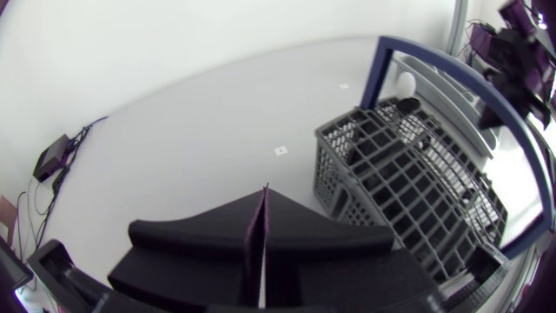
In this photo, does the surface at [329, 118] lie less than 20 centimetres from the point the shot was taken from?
no
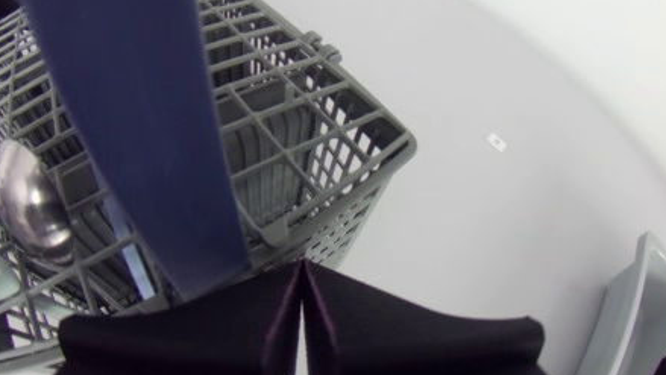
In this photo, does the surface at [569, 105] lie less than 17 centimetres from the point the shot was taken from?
no
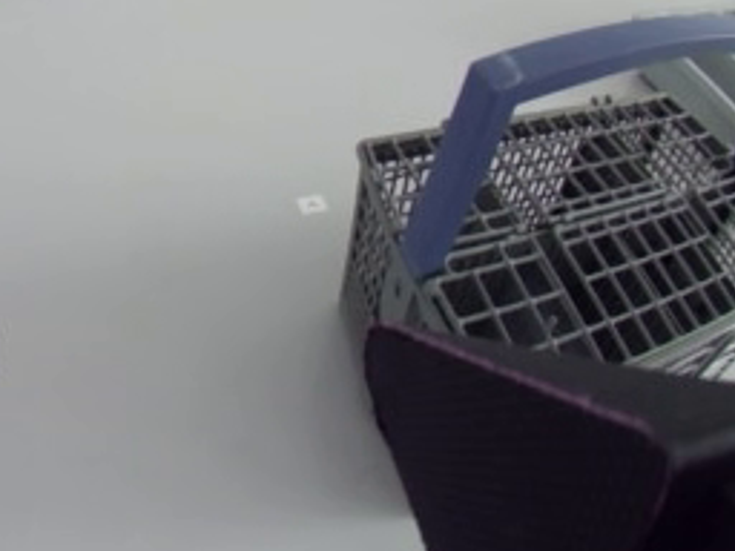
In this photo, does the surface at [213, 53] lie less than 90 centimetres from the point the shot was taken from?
yes
